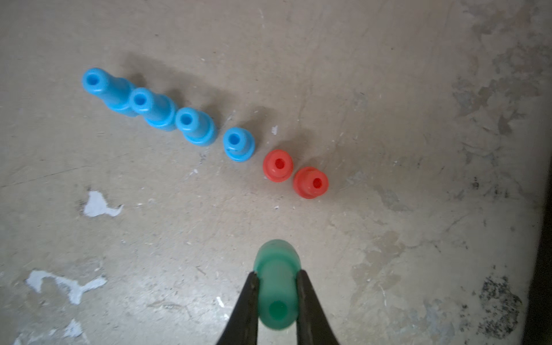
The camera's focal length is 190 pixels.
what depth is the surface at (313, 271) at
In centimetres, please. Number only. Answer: 17.8
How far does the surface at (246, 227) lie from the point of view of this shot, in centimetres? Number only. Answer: 17.5
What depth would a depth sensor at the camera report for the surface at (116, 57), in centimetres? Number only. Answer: 17.0
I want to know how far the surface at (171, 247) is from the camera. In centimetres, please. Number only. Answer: 16.9
